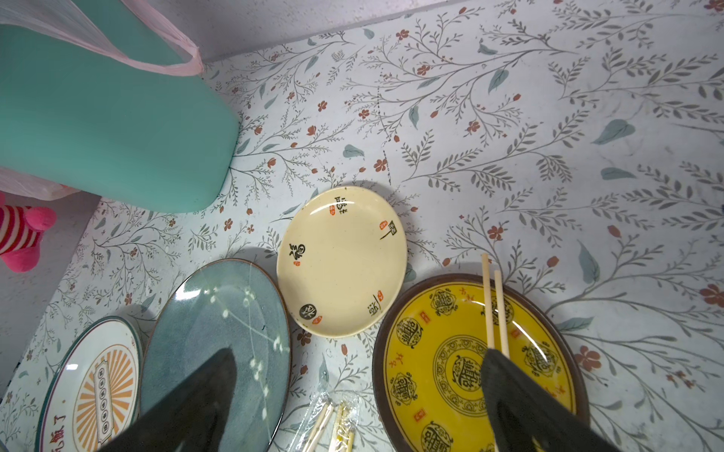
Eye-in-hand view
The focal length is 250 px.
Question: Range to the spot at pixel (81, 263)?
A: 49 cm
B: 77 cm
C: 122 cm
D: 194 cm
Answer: A

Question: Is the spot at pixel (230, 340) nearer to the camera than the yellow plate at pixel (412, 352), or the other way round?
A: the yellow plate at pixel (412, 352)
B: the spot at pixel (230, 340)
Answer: A

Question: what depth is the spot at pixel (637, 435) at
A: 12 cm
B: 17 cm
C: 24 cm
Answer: B

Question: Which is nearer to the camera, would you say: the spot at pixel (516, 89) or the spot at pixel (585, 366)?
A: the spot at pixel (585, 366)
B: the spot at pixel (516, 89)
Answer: A

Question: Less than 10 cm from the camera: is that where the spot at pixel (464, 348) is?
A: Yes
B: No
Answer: B

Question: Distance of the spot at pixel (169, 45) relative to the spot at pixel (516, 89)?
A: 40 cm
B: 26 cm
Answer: A

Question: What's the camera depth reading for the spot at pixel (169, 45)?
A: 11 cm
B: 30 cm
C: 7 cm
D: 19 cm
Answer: B

